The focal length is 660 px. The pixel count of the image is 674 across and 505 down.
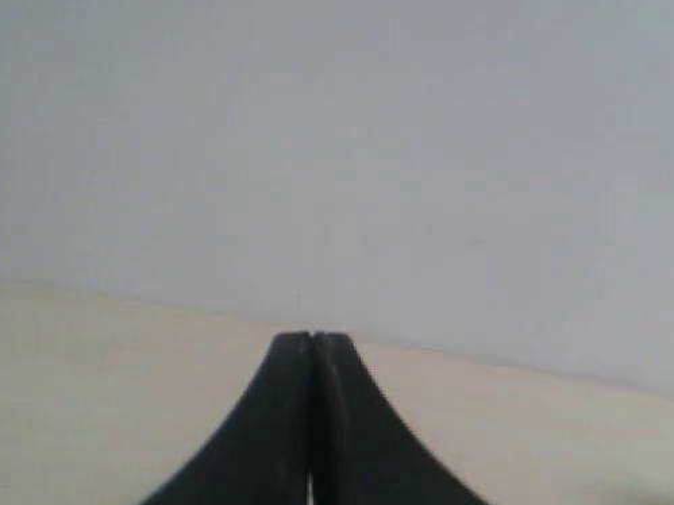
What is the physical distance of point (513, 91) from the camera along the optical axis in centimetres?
59.8

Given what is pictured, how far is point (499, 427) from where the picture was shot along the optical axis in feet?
1.965

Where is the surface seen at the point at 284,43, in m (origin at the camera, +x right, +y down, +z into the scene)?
(-0.048, -0.189, 0.590)

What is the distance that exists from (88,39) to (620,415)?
2.005 feet

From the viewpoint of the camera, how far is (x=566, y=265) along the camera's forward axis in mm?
668

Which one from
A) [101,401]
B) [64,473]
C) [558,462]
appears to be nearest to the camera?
[64,473]

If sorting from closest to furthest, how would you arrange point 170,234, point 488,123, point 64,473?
point 64,473 → point 488,123 → point 170,234

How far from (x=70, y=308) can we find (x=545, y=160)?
0.476 m

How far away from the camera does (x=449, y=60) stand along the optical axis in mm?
590

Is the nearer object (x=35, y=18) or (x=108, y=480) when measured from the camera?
(x=108, y=480)

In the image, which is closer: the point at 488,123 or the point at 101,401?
the point at 101,401

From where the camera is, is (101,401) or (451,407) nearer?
(101,401)

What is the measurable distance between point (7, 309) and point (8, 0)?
0.940 feet

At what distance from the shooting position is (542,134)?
0.613 m

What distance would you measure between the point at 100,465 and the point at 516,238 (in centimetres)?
42.0

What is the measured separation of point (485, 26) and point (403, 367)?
32.9 cm

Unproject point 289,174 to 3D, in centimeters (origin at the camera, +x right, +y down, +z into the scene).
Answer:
(-4.6, -7.6, 64.2)

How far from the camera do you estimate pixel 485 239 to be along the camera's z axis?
66.0cm

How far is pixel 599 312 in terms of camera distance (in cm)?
69.0

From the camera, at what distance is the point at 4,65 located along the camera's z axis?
0.610 meters

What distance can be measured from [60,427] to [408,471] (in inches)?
18.42

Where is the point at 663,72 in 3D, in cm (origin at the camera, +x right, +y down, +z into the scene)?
(28.4, -15.8, 58.7)

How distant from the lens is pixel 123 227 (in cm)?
67.1
